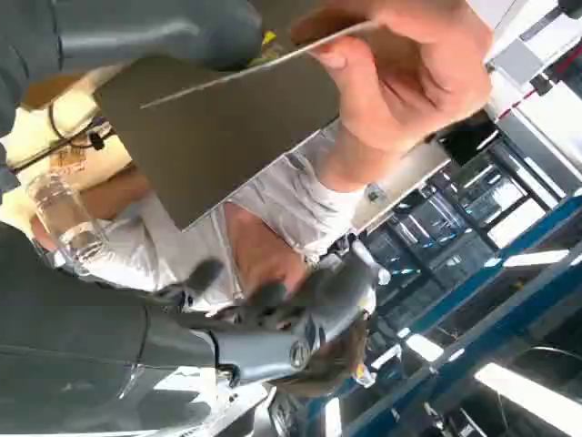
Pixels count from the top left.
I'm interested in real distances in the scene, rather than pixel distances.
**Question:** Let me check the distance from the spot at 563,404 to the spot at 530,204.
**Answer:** 353 cm

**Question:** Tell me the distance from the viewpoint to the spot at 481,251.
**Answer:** 535 cm

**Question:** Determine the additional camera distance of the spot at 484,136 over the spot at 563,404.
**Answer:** 66 cm

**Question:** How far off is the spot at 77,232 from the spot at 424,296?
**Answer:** 559 cm

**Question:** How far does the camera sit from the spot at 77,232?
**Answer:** 54 cm

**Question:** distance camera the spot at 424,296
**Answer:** 559 cm

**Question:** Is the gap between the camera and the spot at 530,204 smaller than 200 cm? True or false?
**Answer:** False

